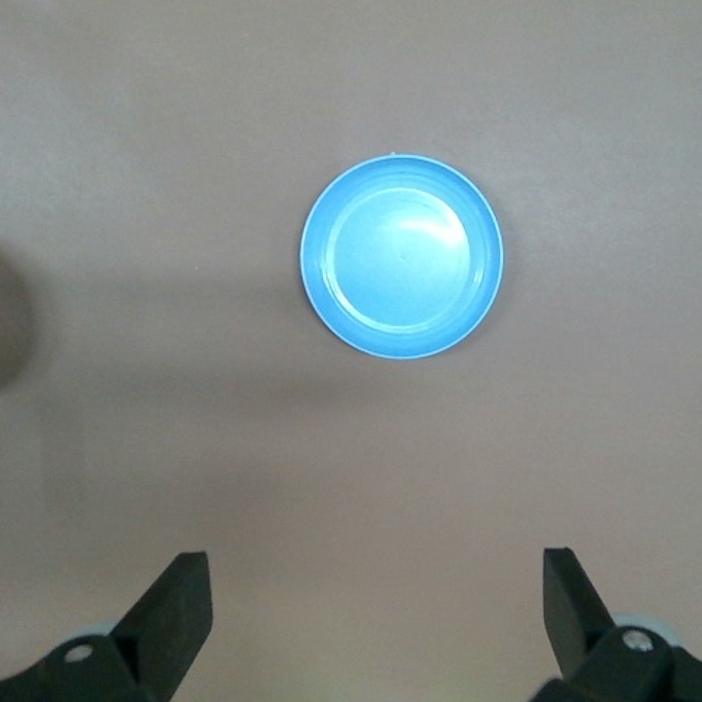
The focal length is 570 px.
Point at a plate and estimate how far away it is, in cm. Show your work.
Pixel: (402, 240)
Edge pixels: (401, 155), (401, 359)
Size in the image = 359 − 155 = 204 px
Real size ≈ 19.8 cm
Depth = focal length × real size / size in the image = 570 × 19.8 / 204 = 55.3 cm
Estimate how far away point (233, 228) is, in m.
0.569
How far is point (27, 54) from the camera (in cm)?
53.5
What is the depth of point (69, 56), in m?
0.535
